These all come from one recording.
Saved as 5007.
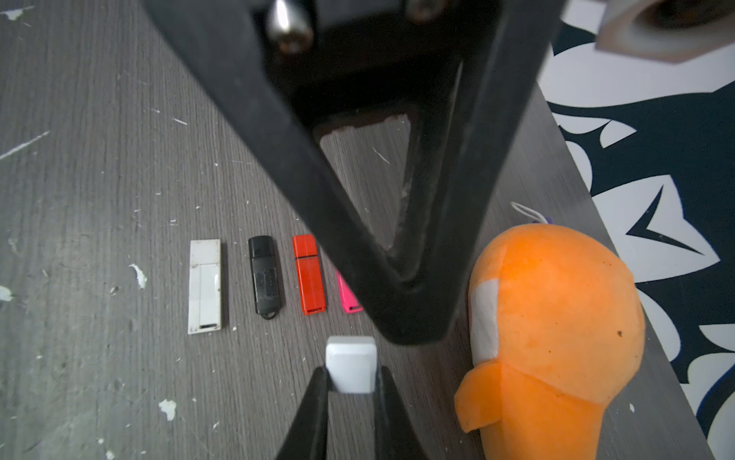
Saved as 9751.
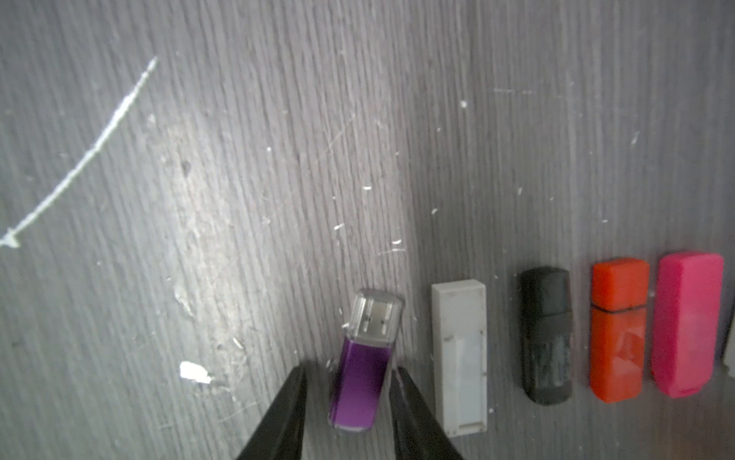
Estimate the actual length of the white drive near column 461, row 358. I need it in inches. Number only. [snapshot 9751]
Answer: 2.2
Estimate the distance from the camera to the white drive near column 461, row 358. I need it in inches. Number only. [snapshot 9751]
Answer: 3.7
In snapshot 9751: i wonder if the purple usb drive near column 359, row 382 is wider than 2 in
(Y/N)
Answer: N
